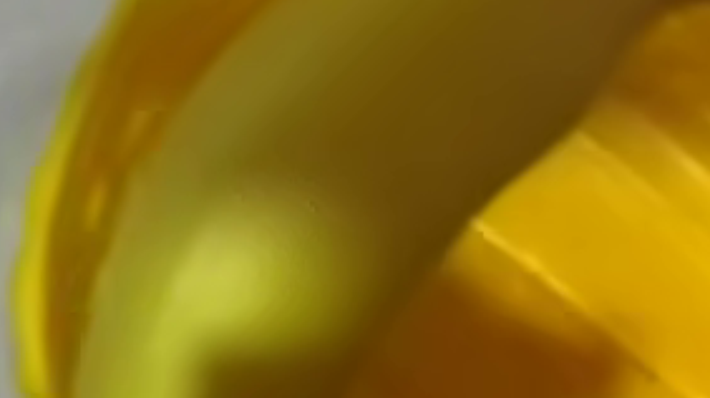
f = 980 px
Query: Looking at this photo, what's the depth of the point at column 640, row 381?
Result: It's about 27.9 centimetres away.
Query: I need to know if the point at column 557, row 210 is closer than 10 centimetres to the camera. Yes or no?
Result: no
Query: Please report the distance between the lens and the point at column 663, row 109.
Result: It's about 27.5 centimetres away.
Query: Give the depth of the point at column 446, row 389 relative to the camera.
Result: That's 27.9 centimetres.
